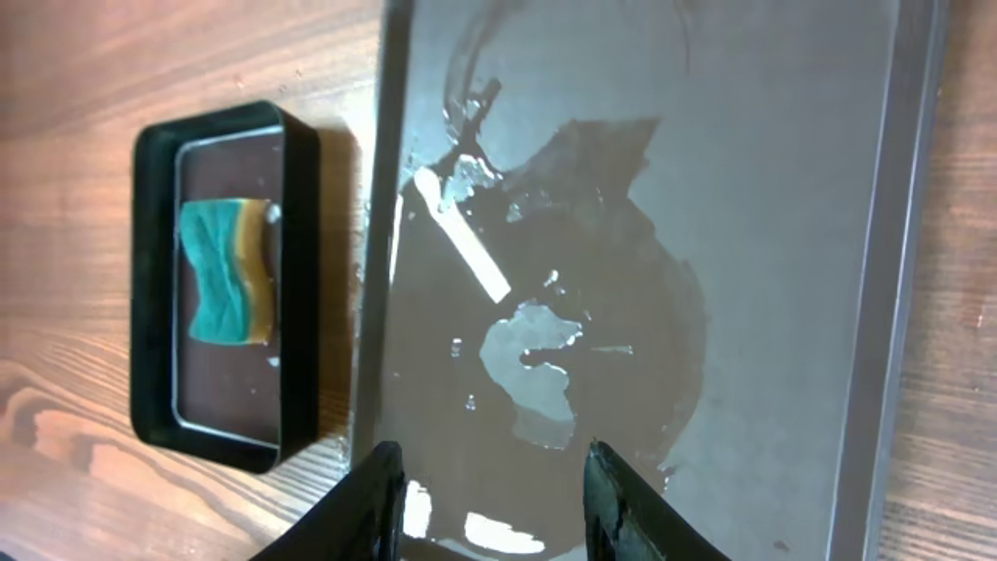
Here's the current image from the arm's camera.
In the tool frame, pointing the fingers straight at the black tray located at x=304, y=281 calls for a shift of 14 centimetres to the left and 9 centimetres down.
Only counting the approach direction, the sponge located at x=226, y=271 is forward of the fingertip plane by 28 centimetres.
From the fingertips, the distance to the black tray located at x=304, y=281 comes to 31 centimetres.
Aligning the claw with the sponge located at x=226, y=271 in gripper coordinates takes 21 centimetres to the left and 8 centimetres down.
